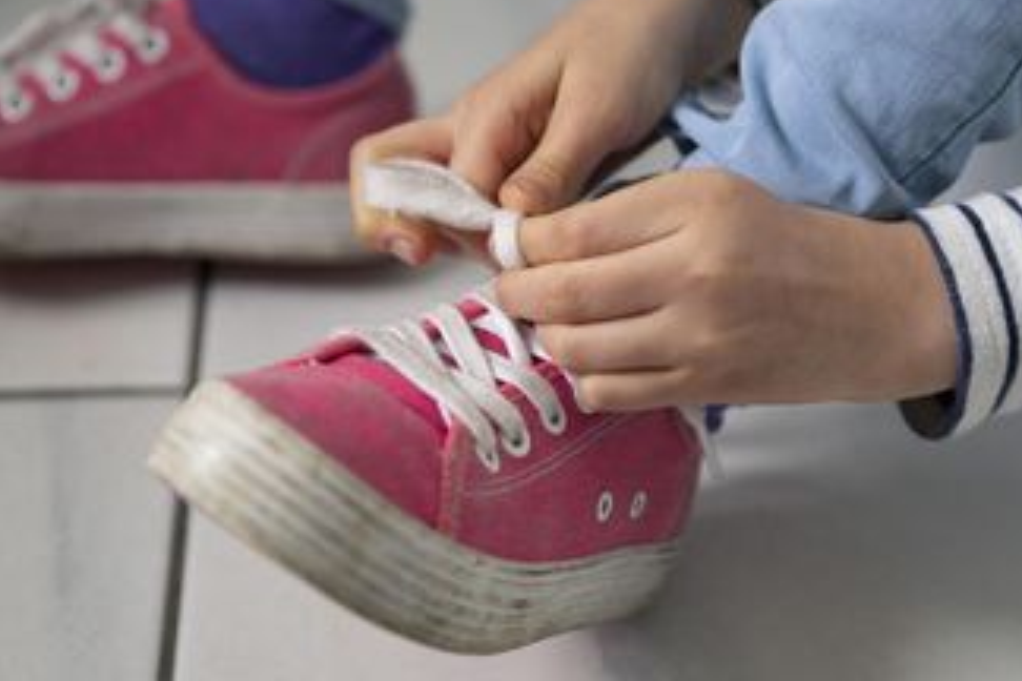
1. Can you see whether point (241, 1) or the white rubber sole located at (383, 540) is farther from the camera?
point (241, 1)
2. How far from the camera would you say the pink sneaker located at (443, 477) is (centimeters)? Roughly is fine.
about 100 centimeters
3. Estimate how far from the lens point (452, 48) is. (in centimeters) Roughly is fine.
about 142 centimeters
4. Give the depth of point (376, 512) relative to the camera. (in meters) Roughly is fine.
about 0.97 meters
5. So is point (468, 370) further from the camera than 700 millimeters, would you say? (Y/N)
Y
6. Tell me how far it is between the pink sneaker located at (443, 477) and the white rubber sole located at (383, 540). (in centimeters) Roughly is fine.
about 3 centimeters
